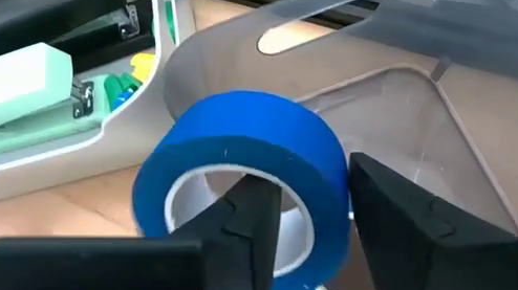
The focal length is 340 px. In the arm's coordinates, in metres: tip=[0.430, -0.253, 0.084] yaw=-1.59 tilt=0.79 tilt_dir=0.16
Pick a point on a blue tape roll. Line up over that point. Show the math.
Blue tape roll: pixel (244, 170)
Going straight down, the gripper lands at: (312, 167)
Error right in the image ≈ -0.013 m
Error up in the image ≈ -0.007 m
Image right, in the arm's axes = (cos(yaw), sin(yaw)) = (cos(-1.59), sin(-1.59)) = (-0.019, -1.000)
Image up, in the arm's axes = (-sin(yaw), cos(yaw)) = (1.000, -0.019)
Move = error right × image right + error up × image up = -0.013 × (-0.019, -1.000) + (-0.007) × (1.000, -0.019) = (-0.007, 0.013) m
Goal = tip + move = (0.430, -0.253) + (-0.007, 0.013) = (0.423, -0.240) m
Length of the move = √((-0.007)² + 0.013²) = 0.015 m
Already lined up (within 0.02 m)? 0.015 < 0.02, so yes
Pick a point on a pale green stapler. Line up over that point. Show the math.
Pale green stapler: pixel (18, 90)
Going straight down, the gripper lands at: (312, 167)
Error right in the image ≈ -0.147 m
Error up in the image ≈ 0.049 m
Image right, in the arm's axes = (cos(yaw), sin(yaw)) = (cos(-1.59), sin(-1.59)) = (-0.019, -1.000)
Image up, in the arm's axes = (-sin(yaw), cos(yaw)) = (1.000, -0.019)
Move = error right × image right + error up × image up = -0.147 × (-0.019, -1.000) + 0.049 × (1.000, -0.019) = (0.052, 0.146) m
Goal = tip + move = (0.430, -0.253) + (0.052, 0.146) = (0.482, -0.107) m
Length of the move = √(0.052² + 0.146²) = 0.155 m
Already lined up (within 0.02 m)? 0.155 ≥ 0.02, so no
